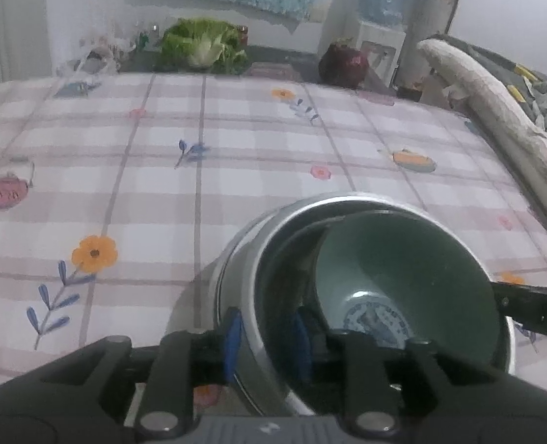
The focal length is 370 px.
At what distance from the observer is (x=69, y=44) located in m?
1.457

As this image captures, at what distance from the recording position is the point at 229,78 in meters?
0.501

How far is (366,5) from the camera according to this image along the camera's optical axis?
1.640 m

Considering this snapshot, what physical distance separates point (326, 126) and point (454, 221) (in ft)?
0.627

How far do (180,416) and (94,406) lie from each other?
0.018m

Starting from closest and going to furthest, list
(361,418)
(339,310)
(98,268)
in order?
(361,418)
(339,310)
(98,268)

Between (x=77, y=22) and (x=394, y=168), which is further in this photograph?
(x=77, y=22)

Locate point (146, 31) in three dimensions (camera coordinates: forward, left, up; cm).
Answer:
(168.4, 67.5, 102.2)

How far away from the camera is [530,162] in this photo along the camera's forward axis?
18.32 inches

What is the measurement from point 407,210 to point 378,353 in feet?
0.510

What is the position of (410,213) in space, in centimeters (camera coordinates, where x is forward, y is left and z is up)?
(22.3, -8.7, 0.6)

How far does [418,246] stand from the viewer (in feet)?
0.704

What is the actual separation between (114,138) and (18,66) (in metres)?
1.496

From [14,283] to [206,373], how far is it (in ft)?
0.669

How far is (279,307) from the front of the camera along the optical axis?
171 millimetres

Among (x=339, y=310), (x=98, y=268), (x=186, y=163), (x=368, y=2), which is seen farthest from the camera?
(x=368, y=2)

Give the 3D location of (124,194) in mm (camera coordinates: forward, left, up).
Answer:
(294, 127, 24)

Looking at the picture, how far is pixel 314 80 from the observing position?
0.685 meters

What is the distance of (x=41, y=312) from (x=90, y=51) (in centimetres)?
179.4

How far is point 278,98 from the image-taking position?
1.562 feet

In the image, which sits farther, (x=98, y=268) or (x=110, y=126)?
(x=110, y=126)

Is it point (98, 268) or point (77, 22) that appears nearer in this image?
point (98, 268)

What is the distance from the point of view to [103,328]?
204 mm
